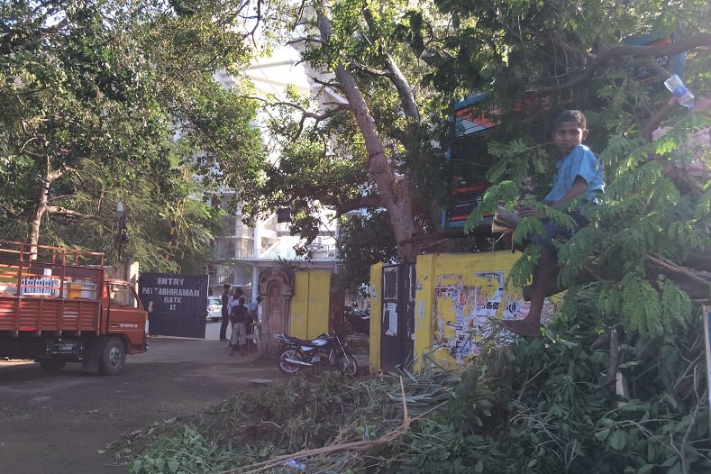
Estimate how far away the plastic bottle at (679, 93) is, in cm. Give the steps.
Edges: (668, 77), (692, 108)
True span ≈ 20.5 cm
Span in pixels = √((692 − 668)² + (108 − 77)²) = 39 px
Focal length ≈ 610 px
Distance from the camera = focal length × true span ÷ span in pixels = 610 × 20.5 ÷ 39 = 320.6 cm
